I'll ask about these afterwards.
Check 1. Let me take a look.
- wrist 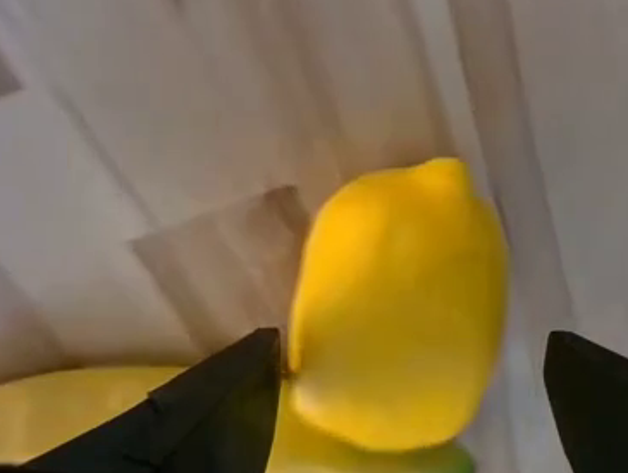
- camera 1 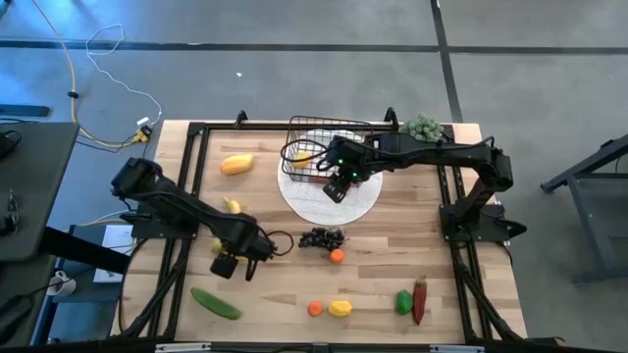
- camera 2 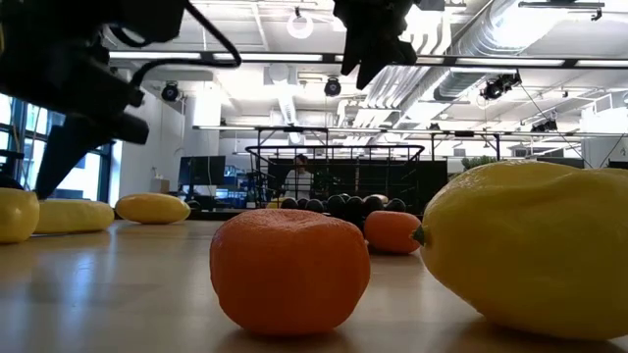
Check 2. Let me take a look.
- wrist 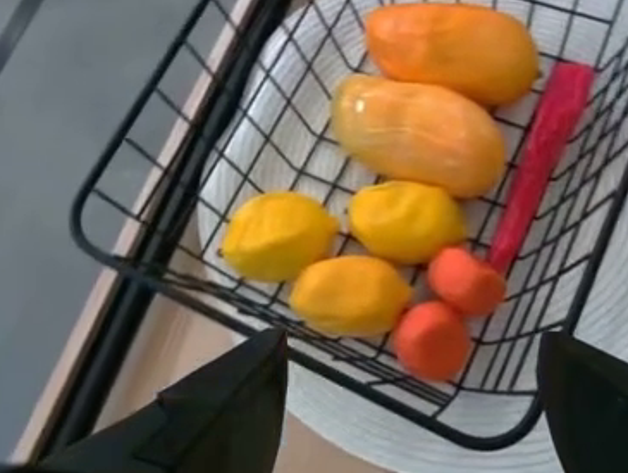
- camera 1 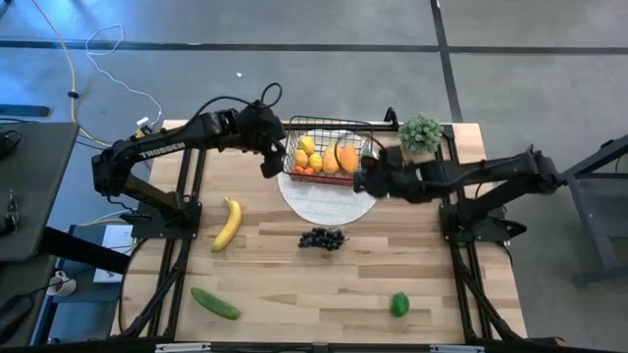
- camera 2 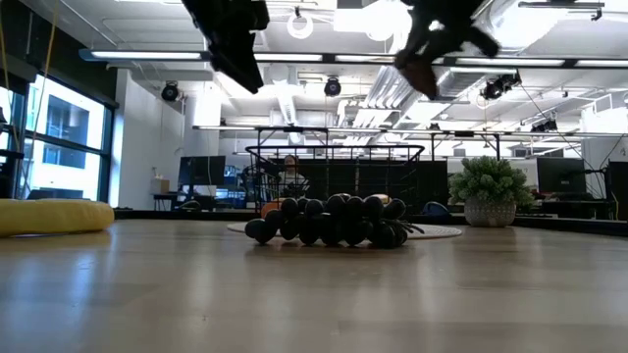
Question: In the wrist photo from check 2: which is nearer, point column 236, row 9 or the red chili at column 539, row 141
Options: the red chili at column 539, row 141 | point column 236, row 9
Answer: the red chili at column 539, row 141

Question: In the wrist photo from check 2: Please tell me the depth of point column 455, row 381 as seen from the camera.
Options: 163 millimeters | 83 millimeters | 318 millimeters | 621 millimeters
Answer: 318 millimeters

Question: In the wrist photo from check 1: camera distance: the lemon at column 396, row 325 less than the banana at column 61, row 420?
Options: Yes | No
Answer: Yes

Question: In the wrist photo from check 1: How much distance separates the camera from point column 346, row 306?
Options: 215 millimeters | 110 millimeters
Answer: 110 millimeters

